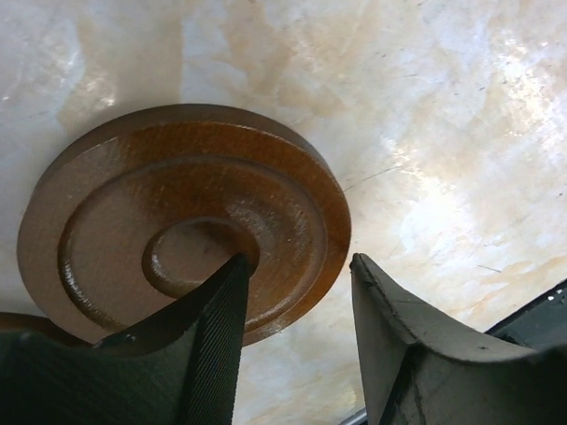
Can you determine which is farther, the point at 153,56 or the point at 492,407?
the point at 153,56

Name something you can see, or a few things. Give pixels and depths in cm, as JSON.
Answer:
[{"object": "table", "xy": [475, 128], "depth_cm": 14.4}]

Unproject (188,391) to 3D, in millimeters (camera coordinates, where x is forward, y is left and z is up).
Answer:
(67, 16, -30)

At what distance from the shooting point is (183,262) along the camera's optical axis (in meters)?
0.14

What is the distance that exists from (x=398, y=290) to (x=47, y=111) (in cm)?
10.4

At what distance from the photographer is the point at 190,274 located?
148 mm

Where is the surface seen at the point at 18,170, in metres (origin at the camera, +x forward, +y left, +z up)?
(0.117, 0.075, 0.012)

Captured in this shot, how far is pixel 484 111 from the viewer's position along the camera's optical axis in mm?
140

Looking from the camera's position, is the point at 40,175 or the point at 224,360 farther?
the point at 40,175

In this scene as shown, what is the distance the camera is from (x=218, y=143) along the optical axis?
0.382 ft

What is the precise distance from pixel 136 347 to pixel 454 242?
0.505 ft

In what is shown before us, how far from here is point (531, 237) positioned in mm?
194

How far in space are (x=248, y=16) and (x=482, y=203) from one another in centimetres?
12.5

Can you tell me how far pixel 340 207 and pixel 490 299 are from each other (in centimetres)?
13.6

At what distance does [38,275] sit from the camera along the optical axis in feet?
0.43

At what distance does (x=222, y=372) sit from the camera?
9.7 centimetres

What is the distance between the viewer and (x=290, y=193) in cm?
13.3

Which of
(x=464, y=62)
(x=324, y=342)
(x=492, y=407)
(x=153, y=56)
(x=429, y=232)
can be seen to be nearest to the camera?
(x=492, y=407)
